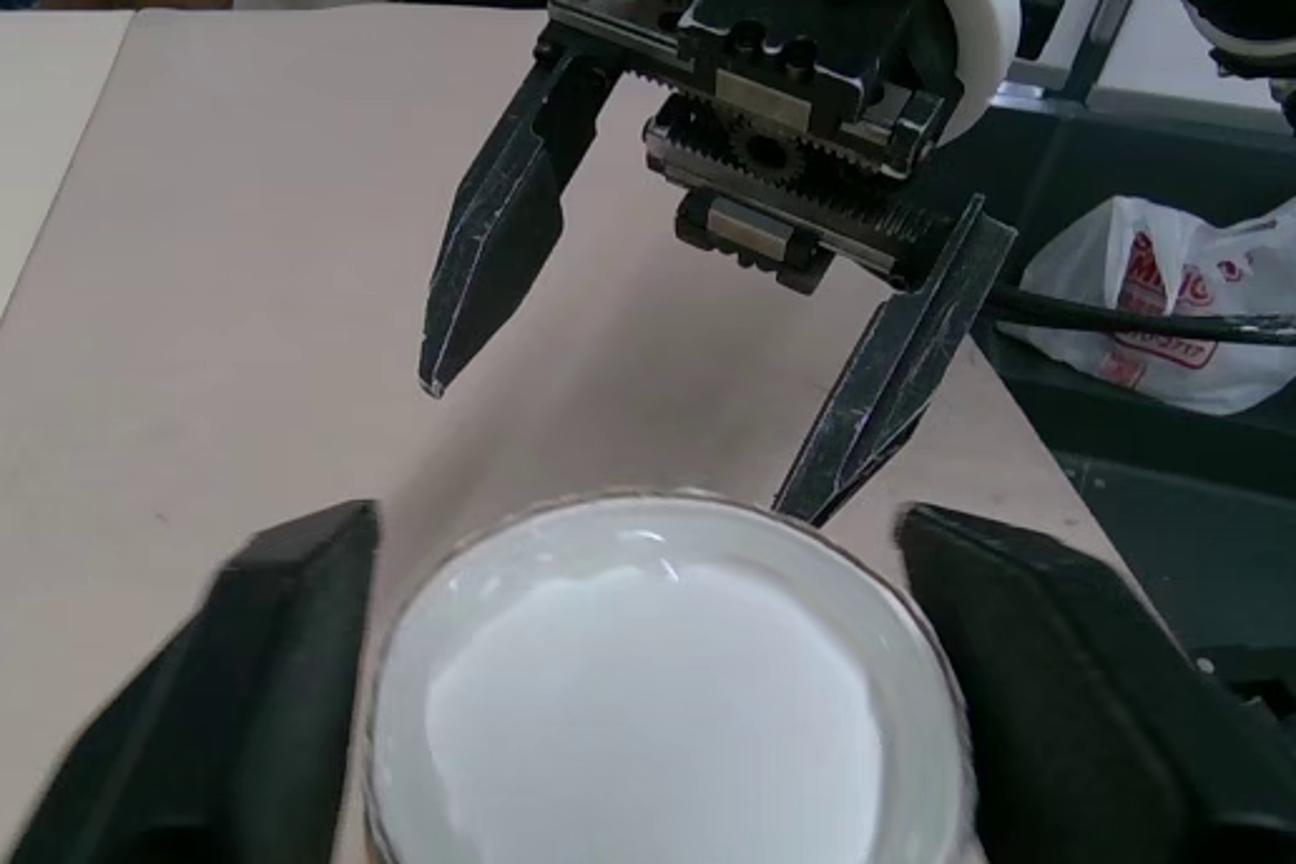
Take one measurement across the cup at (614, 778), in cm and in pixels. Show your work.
True span: about 4.6 cm
Endpoints: (365, 778), (970, 778)
Span in the image = 970 - 365 = 605 px
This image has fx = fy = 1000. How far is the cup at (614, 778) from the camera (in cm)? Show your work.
Depth = focal length * true span / span in the image = 1000 * 4.6 / 605 = 7.6 cm
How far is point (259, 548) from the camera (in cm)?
8.8
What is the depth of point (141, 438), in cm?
33.3
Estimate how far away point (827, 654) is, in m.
0.082
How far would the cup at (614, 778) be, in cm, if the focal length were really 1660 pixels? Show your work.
Depth = focal length * true span / span in the image = 1660 * 4.6 / 605 = 12.6 cm
